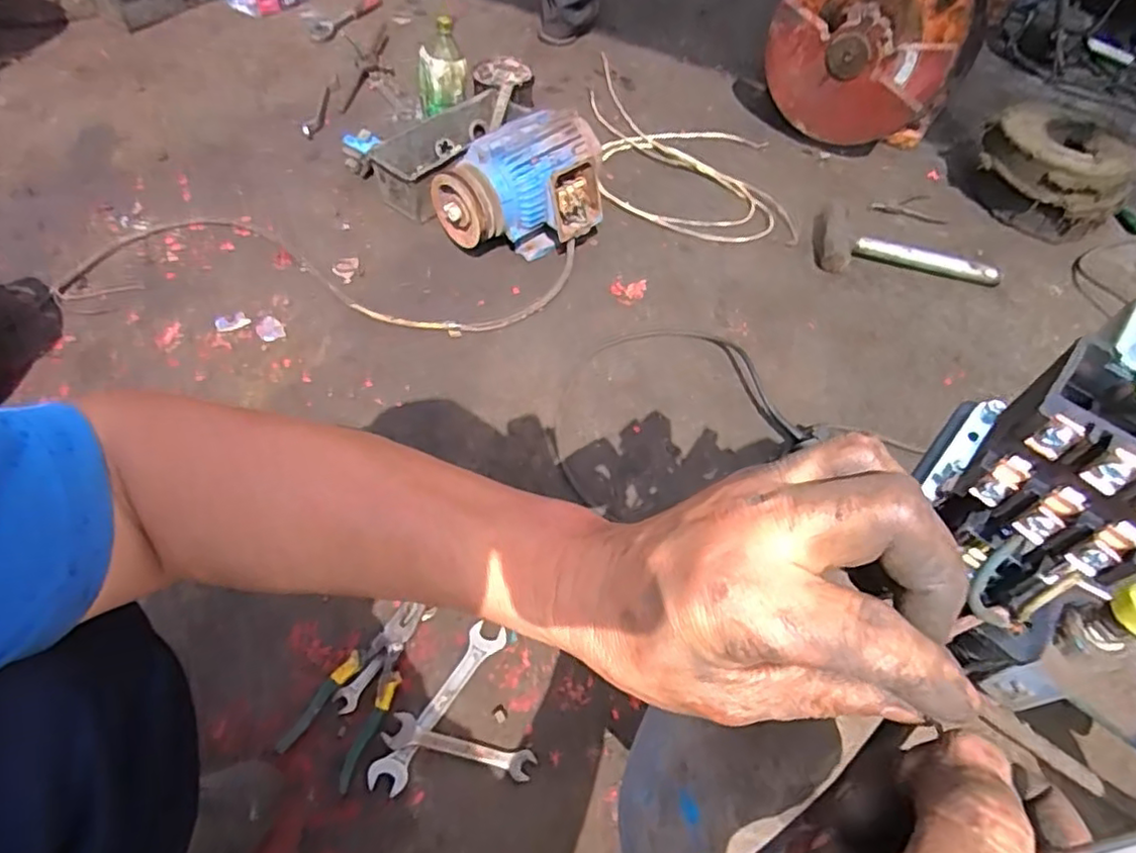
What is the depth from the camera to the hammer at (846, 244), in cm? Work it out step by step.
Edge pixels: (818, 213), (996, 285)
True size across the view ≈ 35.1 cm
Size in pixels = sqrt((996 - 818)^2 + (285 - 213)^2) = 192 px
Focal length ≈ 640 px
Depth = focal length * true size / size in pixels = 640 * 35.1 / 192 = 117.0 cm
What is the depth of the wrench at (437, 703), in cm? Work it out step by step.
Edge pixels: (487, 636), (372, 790)
True size across the view ≈ 19.9 cm
Size in pixels = sqrt((487 - 372)^2 + (790 - 636)^2) = 192 px
Depth = focal length * true size / size in pixels = 640 * 19.9 / 192 = 66.3 cm
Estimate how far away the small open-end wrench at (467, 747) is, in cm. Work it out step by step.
Edge pixels: (382, 734), (529, 778)
True size across the view ≈ 15.4 cm
Size in pixels = sqrt((529 - 382)^2 + (778 - 734)^2) = 153 px
Depth = focal length * true size / size in pixels = 640 * 15.4 / 153 = 64.4 cm
